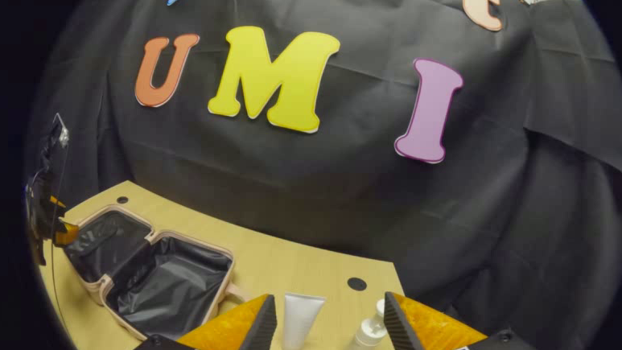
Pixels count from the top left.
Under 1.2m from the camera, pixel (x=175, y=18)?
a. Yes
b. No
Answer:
a
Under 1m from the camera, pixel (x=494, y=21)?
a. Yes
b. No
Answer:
a
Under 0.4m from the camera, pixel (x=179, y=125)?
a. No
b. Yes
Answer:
a
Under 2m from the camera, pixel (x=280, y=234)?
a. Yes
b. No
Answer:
a
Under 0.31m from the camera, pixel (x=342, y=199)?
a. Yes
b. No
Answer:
b
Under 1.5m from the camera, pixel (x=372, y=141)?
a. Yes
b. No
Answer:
a
